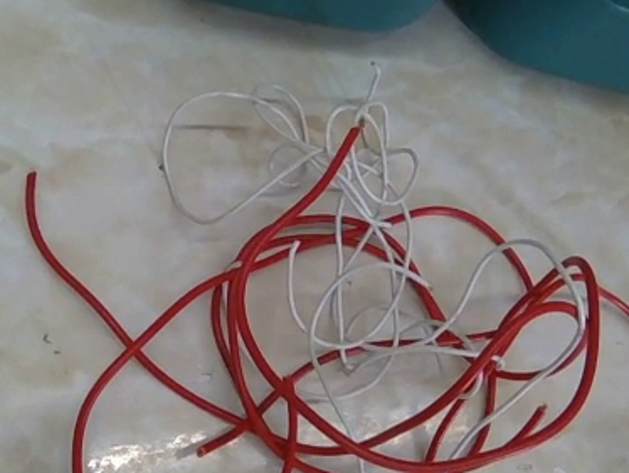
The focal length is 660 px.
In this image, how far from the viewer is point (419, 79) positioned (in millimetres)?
321

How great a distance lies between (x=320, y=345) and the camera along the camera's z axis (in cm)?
25.8

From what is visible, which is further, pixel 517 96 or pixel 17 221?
pixel 517 96

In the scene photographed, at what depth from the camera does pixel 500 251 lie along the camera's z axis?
0.30m

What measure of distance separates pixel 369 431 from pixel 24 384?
0.420 ft

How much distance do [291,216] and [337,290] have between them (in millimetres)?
34

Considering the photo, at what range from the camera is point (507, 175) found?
321 mm

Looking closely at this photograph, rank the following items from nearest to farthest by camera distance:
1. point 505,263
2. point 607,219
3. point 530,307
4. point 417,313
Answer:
point 530,307
point 417,313
point 505,263
point 607,219

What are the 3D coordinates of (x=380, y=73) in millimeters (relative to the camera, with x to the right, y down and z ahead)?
(30, -74, 313)

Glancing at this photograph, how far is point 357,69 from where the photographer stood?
30.9 centimetres

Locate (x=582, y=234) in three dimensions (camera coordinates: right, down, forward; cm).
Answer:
(12.5, 0.0, 32.6)

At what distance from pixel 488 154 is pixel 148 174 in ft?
0.52

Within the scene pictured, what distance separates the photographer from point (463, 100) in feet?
1.07

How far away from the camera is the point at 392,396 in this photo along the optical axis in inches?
10.31

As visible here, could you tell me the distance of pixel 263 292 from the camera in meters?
0.26

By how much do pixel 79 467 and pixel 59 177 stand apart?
0.346ft

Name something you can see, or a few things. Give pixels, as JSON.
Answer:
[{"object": "whitish cable", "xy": [355, 202]}]

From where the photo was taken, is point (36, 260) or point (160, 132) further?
point (160, 132)
